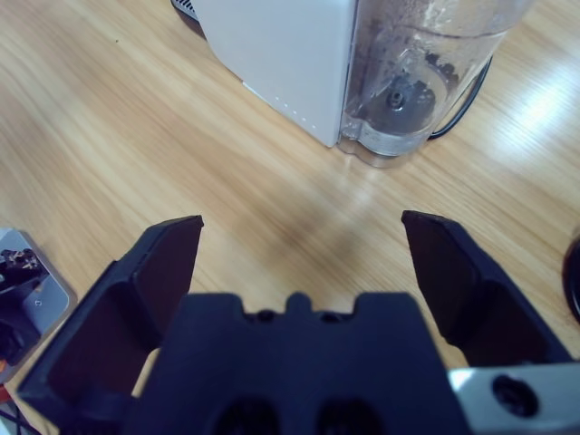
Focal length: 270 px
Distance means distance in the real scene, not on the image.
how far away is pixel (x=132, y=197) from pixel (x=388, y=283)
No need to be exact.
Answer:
approximately 262 millimeters
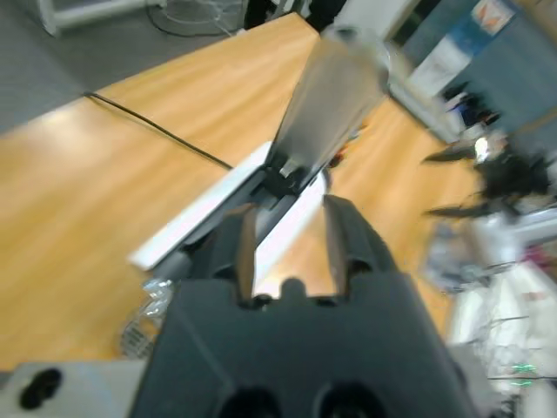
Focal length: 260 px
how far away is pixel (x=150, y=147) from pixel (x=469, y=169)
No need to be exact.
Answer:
approximately 936 millimeters
